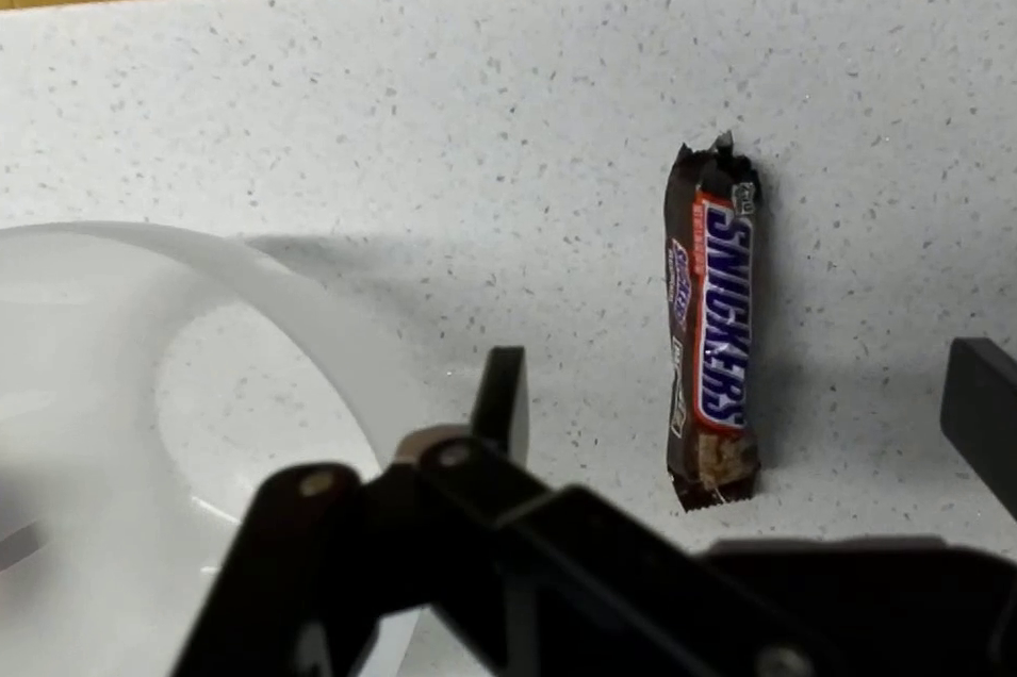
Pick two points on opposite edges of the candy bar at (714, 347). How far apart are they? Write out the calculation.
True span ≈ 13.3 cm
Endpoints: (714, 143), (714, 505)
Span in the image = 505 - 143 = 362 px
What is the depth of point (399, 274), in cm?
30.4
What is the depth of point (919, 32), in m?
0.253
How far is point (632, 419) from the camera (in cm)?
30.4
